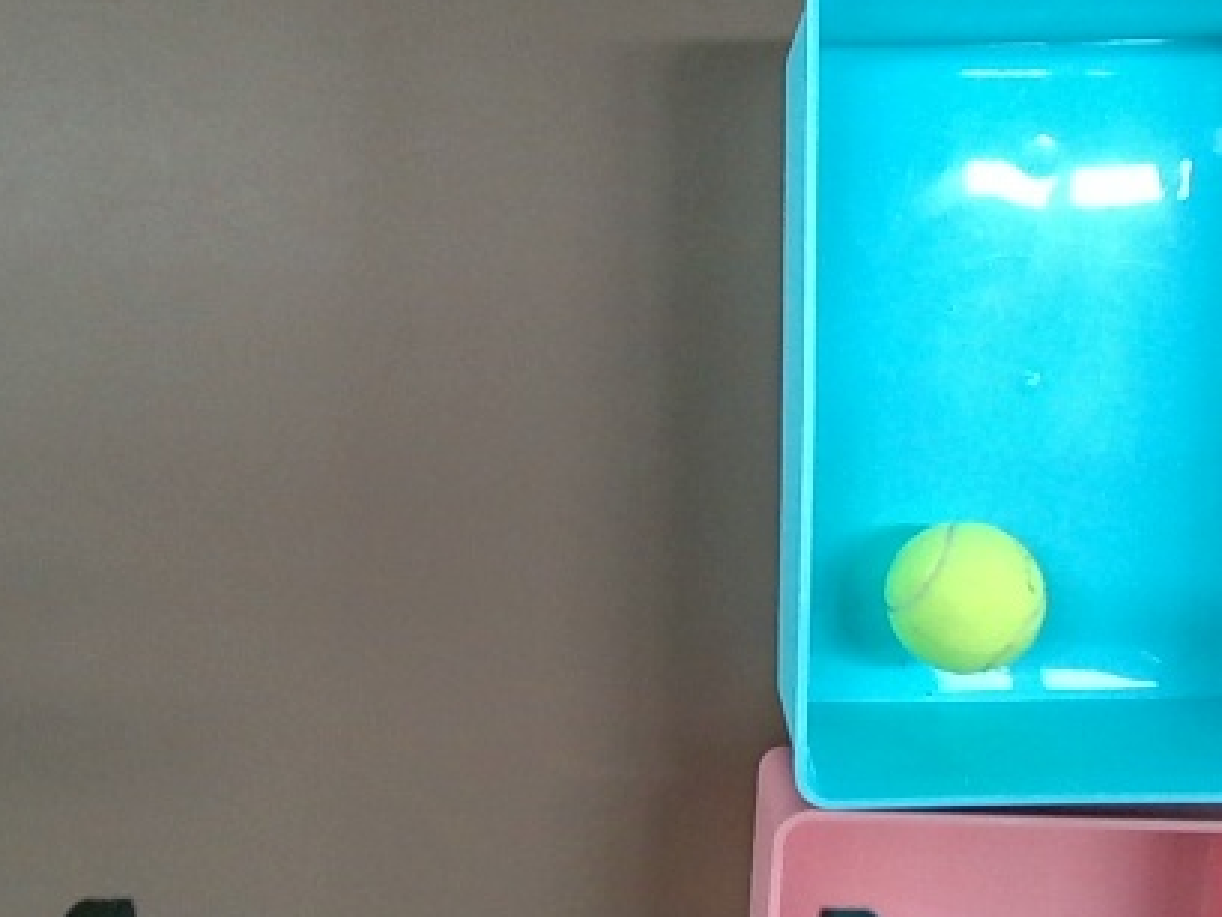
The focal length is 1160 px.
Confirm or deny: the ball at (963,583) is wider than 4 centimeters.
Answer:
yep
